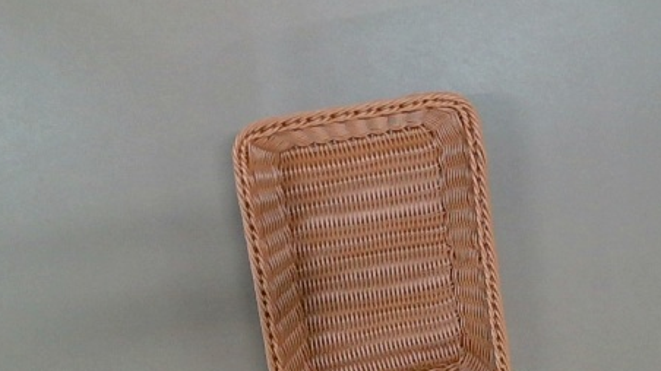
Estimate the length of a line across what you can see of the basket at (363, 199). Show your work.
True size ~ 24.0 cm
Edge pixels: (256, 287), (492, 249)
Size in the image = sqrt((492 - 256)**2 + (287 - 249)**2) = 239 px
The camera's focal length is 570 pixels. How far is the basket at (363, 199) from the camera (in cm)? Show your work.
Depth = focal length * true size / size in the image = 570 * 24.0 / 239 = 57.2 cm
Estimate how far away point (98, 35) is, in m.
0.599
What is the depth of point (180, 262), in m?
0.626
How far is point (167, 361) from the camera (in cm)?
63.8
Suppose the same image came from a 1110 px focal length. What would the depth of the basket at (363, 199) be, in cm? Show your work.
Depth = focal length * true size / size in the image = 1110 * 24.0 / 239 = 111.5 cm
